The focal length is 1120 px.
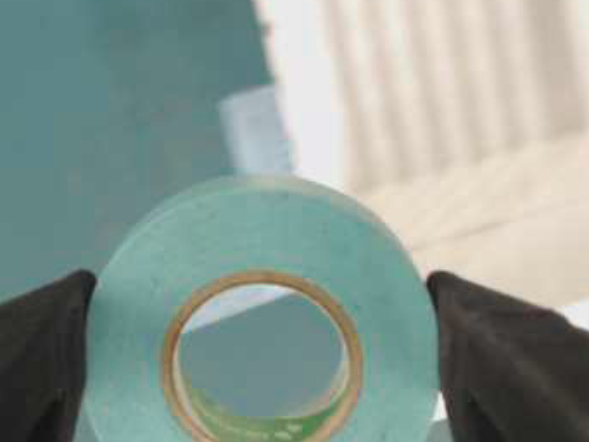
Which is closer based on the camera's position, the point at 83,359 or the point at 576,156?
the point at 83,359

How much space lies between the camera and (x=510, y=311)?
133 millimetres

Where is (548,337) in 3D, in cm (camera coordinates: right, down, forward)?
(2.7, 1.3, 12.2)

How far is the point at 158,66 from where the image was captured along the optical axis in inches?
13.59

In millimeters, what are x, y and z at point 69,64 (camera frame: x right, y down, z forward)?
(-68, -48, 341)

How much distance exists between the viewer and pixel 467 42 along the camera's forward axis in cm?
35.8

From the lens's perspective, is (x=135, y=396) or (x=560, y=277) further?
(x=560, y=277)

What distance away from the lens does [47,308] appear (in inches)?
5.19

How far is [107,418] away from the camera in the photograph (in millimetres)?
161

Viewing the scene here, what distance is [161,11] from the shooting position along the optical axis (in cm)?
34.3

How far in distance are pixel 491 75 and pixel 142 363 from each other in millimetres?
228

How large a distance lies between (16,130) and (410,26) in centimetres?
12.6

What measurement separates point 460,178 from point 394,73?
0.130ft

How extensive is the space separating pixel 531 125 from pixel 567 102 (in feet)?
0.045

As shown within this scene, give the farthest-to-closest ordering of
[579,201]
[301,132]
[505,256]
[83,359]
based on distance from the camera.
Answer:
[301,132] > [579,201] > [505,256] > [83,359]

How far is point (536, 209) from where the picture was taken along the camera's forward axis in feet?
1.065

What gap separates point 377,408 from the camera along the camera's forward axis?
16.2 centimetres

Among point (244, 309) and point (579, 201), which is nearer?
point (579, 201)

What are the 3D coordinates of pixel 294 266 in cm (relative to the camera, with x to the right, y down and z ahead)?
(0.0, 0.7, 16.0)

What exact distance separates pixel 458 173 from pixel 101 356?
22.2 centimetres

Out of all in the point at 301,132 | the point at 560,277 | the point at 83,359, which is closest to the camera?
the point at 83,359

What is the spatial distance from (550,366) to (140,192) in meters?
0.251

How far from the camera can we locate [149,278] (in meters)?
0.158
